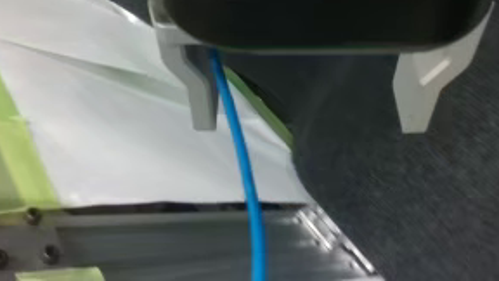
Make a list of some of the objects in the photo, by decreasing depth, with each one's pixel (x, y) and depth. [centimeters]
green masking tape: [233, 77]; 81.1 cm
black bolt: [33, 215]; 31.6 cm
black bolt: [51, 255]; 30.1 cm

